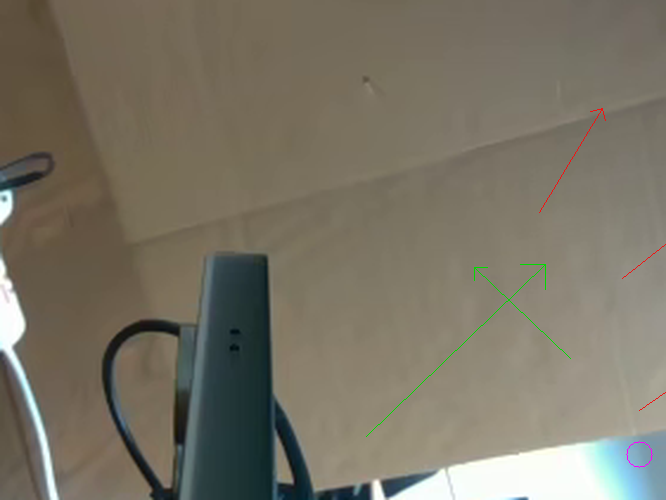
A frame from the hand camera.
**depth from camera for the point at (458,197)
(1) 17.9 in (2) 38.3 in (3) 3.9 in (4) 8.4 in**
2

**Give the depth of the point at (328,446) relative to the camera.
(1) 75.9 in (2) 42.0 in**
2

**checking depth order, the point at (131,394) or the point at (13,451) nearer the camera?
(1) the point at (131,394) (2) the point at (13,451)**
2

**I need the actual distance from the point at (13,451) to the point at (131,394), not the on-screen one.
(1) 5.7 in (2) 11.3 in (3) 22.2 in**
2

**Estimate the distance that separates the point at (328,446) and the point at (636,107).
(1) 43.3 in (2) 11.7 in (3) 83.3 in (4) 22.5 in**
4

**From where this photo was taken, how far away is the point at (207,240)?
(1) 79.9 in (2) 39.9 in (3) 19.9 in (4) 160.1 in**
2

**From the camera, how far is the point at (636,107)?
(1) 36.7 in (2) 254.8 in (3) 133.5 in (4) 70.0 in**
1

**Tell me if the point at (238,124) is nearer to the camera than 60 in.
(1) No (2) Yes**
2

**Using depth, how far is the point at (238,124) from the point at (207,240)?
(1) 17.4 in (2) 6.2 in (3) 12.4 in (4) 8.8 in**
2

